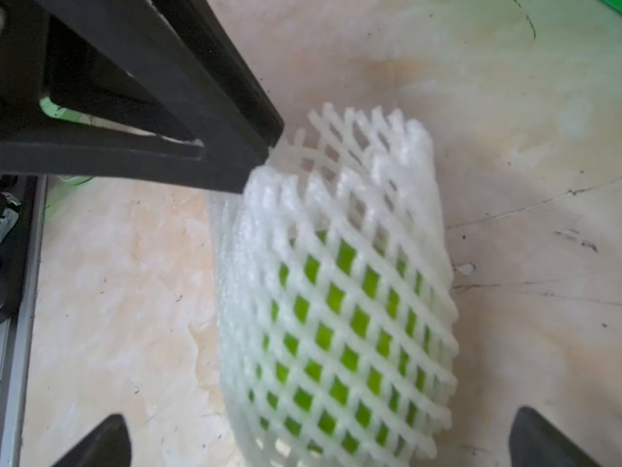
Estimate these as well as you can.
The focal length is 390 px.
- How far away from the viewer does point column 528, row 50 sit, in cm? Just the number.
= 22.2
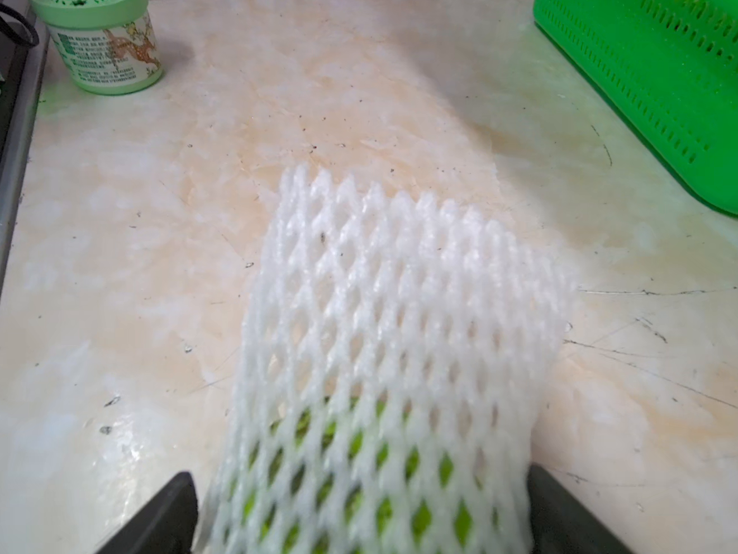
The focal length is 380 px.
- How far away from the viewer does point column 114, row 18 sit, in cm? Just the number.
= 23.2
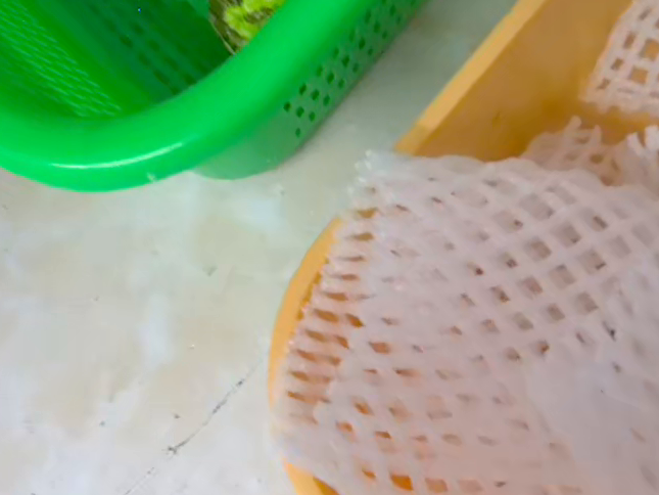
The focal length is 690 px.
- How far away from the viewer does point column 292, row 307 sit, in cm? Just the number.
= 17.9
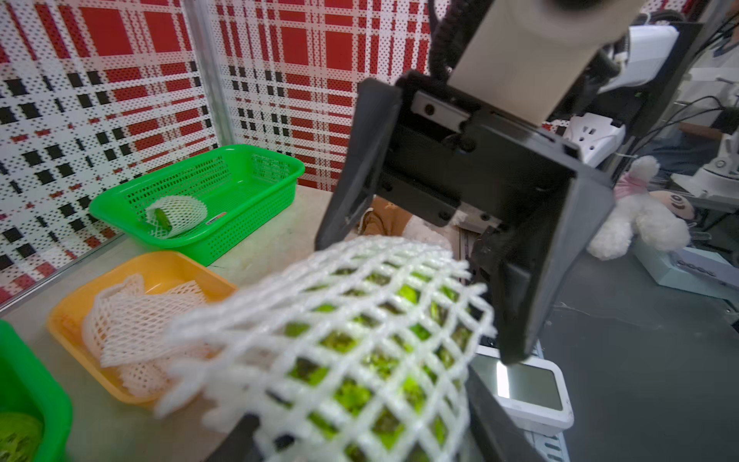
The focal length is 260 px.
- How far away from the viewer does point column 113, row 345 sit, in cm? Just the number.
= 30.3
